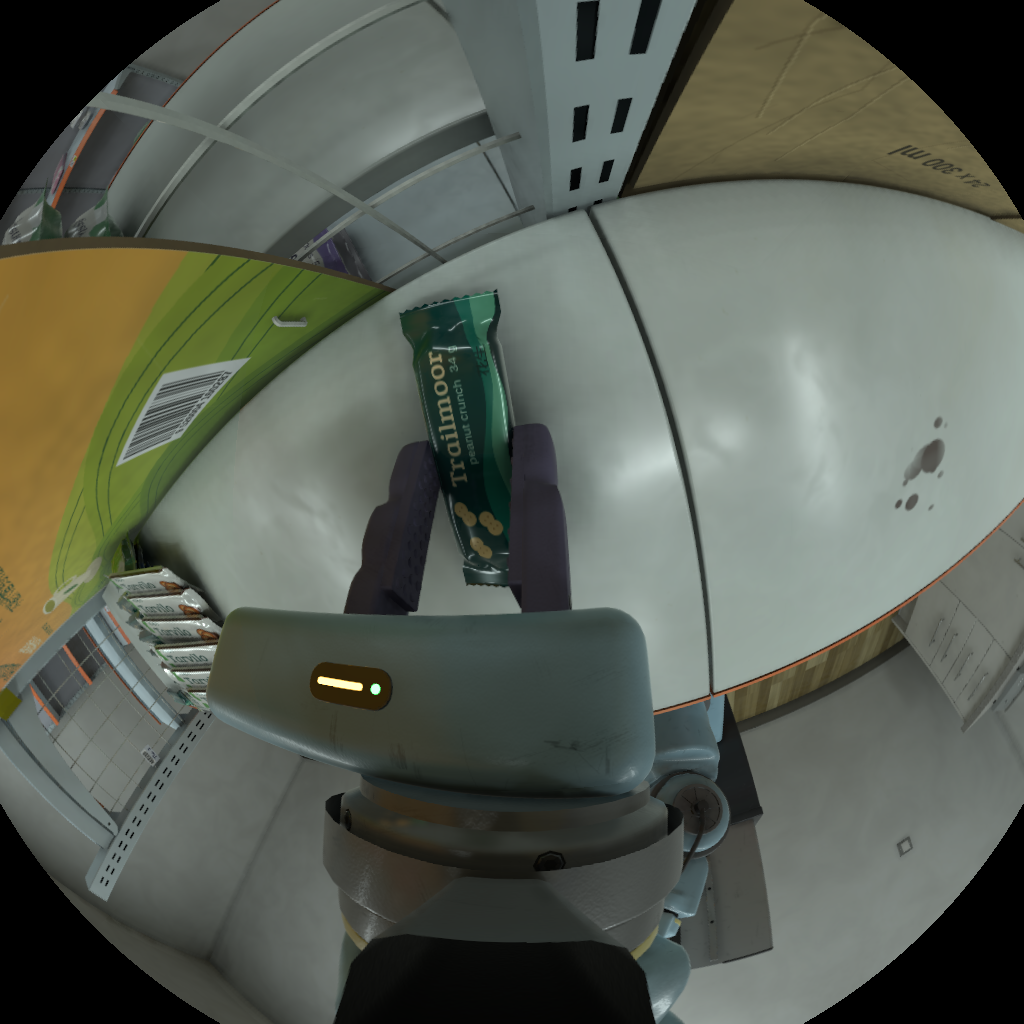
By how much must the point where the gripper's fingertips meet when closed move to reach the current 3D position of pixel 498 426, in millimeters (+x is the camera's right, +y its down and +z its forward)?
(-6, -4, -9)

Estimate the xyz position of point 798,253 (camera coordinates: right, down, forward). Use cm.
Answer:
(11.8, -10.6, 8.4)

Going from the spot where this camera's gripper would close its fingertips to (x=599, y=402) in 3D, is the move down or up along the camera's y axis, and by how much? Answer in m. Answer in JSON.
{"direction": "up", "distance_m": 0.018}

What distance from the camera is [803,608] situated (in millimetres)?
153

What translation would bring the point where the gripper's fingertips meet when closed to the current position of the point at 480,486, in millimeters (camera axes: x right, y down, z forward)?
(-12, 14, 0)

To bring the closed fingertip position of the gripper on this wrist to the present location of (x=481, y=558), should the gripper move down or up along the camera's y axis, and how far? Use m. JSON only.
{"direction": "down", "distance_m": 0.040}

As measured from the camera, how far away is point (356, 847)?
2.9cm

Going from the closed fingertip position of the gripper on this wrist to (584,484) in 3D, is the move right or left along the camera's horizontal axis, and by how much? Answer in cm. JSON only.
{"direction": "right", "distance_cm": 2.8}

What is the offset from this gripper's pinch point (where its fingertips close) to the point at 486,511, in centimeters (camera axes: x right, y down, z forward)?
(-1.0, 2.2, 0.4)

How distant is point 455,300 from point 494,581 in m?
0.104

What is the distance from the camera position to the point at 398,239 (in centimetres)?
38.0

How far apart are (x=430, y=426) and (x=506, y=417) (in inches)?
0.98

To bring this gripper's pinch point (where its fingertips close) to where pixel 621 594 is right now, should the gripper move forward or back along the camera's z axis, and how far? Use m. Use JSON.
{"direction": "forward", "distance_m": 0.044}

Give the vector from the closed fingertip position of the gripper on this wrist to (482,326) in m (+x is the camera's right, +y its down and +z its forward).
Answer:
(-0.011, -0.036, -0.016)

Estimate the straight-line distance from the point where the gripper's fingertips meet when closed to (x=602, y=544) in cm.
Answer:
6.3

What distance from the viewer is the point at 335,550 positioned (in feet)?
0.564

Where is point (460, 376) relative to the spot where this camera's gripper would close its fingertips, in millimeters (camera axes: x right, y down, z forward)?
(-17, -19, -15)

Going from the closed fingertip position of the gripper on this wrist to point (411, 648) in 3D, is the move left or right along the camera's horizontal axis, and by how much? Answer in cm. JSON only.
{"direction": "left", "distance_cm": 1.9}

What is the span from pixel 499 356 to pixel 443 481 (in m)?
0.045

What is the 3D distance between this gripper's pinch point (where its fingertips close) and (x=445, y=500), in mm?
31
